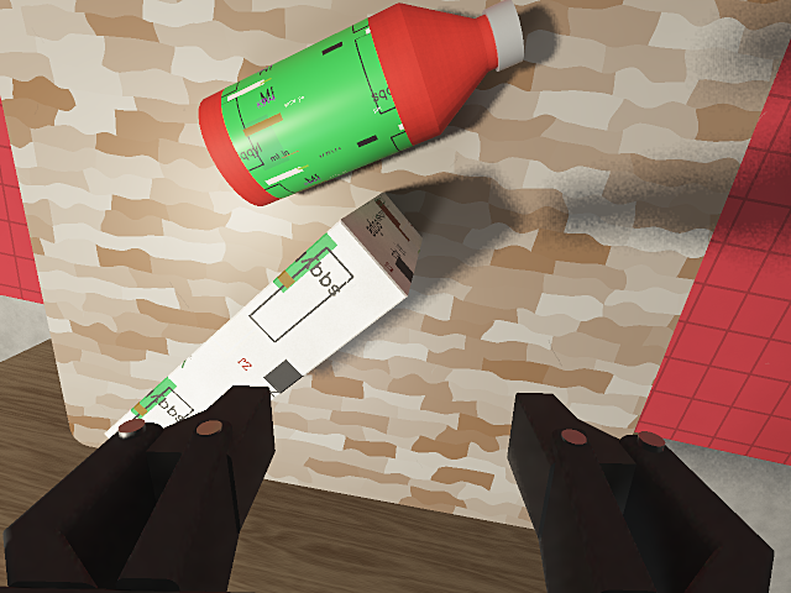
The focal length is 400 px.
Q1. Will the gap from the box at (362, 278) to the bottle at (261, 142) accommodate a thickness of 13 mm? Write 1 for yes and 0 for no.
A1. 1

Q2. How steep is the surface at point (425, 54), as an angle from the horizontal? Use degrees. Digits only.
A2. 32

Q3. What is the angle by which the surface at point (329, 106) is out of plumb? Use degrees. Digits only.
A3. 85

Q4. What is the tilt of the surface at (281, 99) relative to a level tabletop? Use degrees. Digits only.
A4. 17

